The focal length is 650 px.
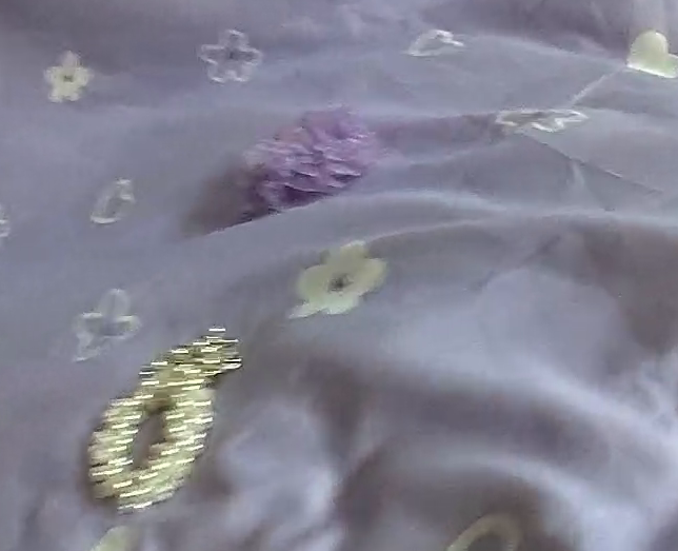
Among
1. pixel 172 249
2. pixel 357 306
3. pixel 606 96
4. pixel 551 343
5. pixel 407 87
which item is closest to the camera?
pixel 551 343

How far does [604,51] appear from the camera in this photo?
39.1cm

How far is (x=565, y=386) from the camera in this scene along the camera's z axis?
0.168 m

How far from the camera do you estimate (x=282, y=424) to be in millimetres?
209

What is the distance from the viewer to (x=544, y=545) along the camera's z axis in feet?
0.431

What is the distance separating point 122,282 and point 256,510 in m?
0.211

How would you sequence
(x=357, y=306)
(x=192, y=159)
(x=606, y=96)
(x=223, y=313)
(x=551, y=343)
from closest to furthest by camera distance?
(x=551, y=343)
(x=357, y=306)
(x=223, y=313)
(x=606, y=96)
(x=192, y=159)

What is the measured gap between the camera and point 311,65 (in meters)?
0.457

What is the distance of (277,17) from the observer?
0.456m

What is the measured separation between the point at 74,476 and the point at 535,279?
199 millimetres

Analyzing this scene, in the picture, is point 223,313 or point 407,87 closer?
point 223,313

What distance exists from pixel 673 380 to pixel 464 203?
0.422 feet

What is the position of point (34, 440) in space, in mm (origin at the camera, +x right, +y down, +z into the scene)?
(-152, 71, 288)

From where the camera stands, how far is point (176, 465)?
21.6 centimetres

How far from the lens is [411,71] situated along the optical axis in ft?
1.369

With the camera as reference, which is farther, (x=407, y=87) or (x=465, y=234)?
(x=407, y=87)

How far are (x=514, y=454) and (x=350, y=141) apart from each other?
203 mm

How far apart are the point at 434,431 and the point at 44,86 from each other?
47.3cm

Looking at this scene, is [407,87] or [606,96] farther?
[407,87]

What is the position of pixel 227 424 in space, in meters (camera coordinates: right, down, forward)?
(-0.040, 0.051, 0.222)

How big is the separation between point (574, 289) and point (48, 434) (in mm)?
241

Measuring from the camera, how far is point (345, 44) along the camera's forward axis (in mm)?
457

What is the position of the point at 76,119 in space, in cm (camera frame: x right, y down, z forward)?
(-21.5, -13.9, 49.8)
